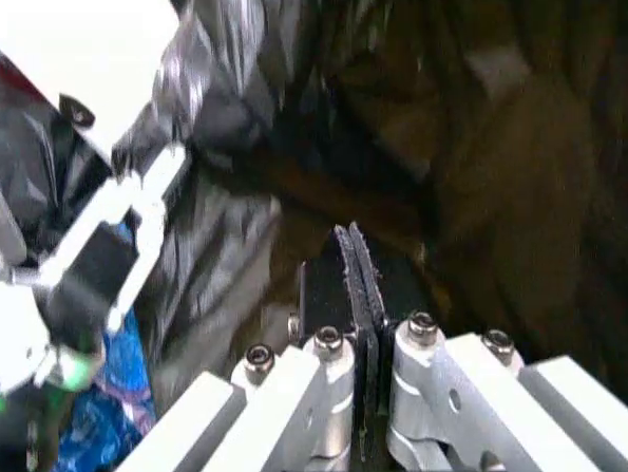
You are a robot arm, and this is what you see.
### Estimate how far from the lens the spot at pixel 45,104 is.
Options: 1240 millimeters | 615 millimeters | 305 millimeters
615 millimeters

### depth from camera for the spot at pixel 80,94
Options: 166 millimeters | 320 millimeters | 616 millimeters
616 millimeters

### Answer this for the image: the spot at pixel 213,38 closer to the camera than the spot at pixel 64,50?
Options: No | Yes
Yes

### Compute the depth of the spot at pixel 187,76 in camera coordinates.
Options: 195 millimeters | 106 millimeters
195 millimeters

